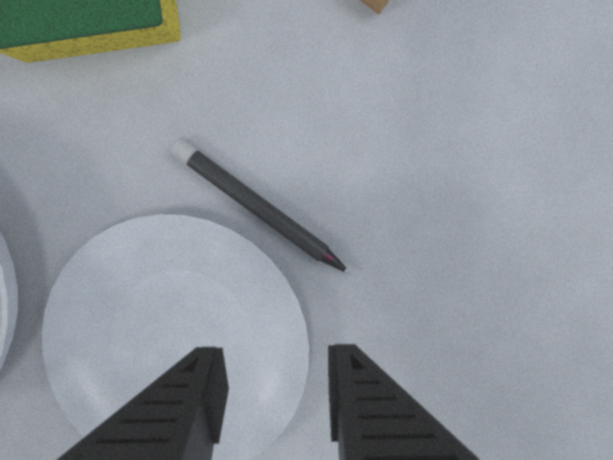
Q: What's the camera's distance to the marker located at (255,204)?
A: 27.1 centimetres, roughly.
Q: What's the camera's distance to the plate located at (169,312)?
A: 29.0 centimetres, roughly.
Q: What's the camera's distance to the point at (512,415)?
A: 28.5 centimetres, roughly.
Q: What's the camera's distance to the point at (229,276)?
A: 28.0 centimetres, roughly.
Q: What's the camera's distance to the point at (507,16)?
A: 26.0 centimetres, roughly.
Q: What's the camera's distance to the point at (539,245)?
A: 27.3 centimetres, roughly.
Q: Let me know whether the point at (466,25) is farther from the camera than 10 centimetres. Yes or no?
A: Yes.
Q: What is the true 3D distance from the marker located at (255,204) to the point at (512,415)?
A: About 20.3 centimetres, straight-line.
